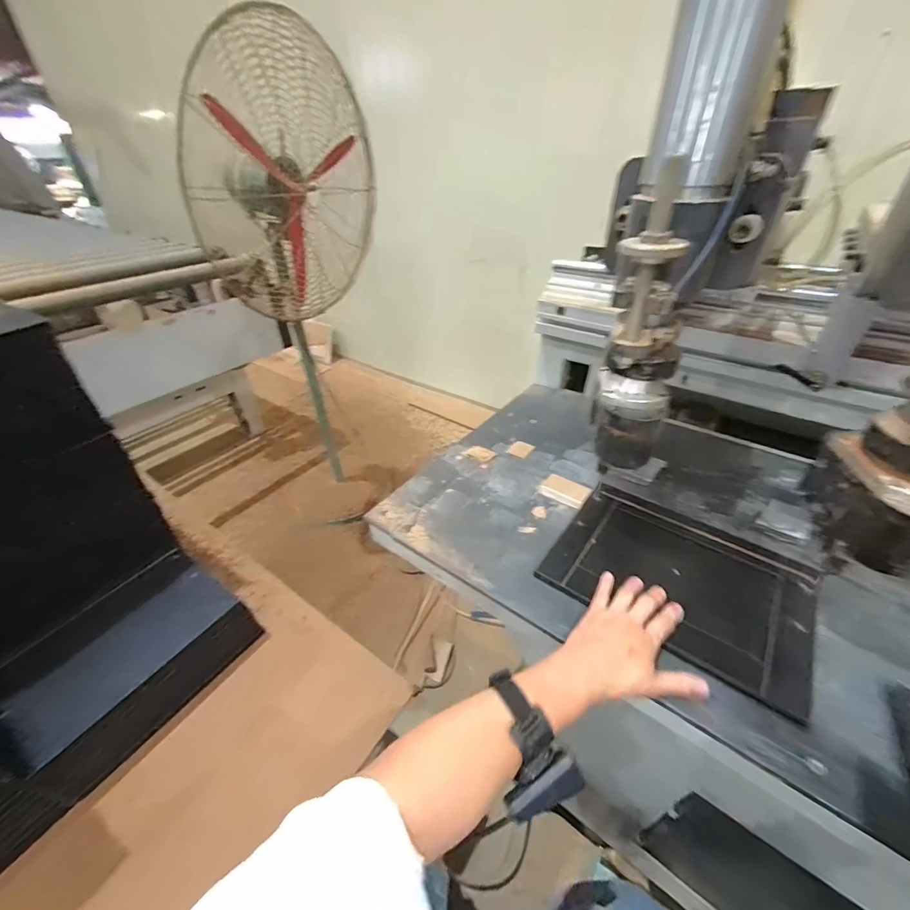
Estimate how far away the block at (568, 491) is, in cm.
64.0
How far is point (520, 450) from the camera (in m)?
0.743
